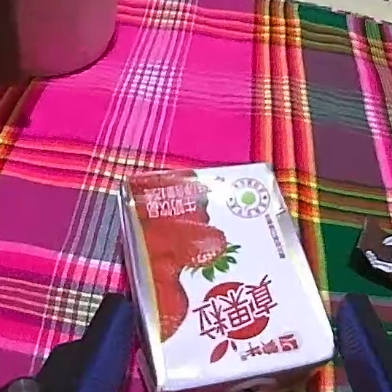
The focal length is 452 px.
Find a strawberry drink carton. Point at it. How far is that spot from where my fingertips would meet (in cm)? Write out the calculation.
Where the fingertips would meet: at (232, 305), depth ≈ 13.1 cm
Strawberry drink carton: at (225, 283), depth ≈ 12.4 cm
Ahead = object depth - fingertip depth = 12.4 - 13.1 = -0.7 cm
Right of the fingertips ≈ -0.2 cm
Down from the fingertips ≈ -0.8 cm
Total distance = √(ahead² + right² + down²) = √((-0.7)² + (-0.2)² + (-0.8)²) = 1.1 cm
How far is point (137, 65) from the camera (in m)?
0.239
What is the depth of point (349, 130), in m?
0.229
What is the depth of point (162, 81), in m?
0.232
